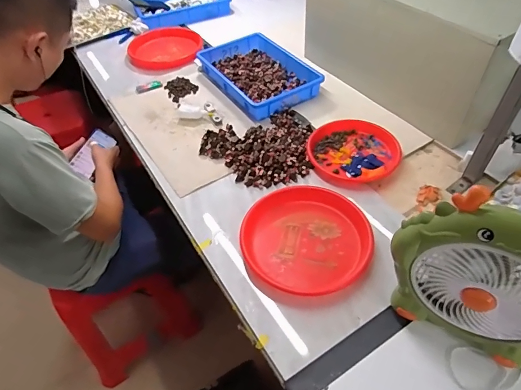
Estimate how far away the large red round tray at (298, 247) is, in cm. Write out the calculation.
Endpoints: (239, 240), (374, 240)
Physical size ≈ 25.6 cm
Apparent size = 374 − 239 = 135 px
Focal length ≈ 370 px
Distance = focal length × physical size / apparent size = 370 × 25.6 / 135 = 70.2 cm
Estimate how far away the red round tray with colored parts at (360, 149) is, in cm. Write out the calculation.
Endpoints: (306, 153), (402, 153)
Physical size ≈ 21.8 cm
Apparent size = 402 − 306 = 96 px
Distance = focal length × physical size / apparent size = 370 × 21.8 / 96 = 84.0 cm
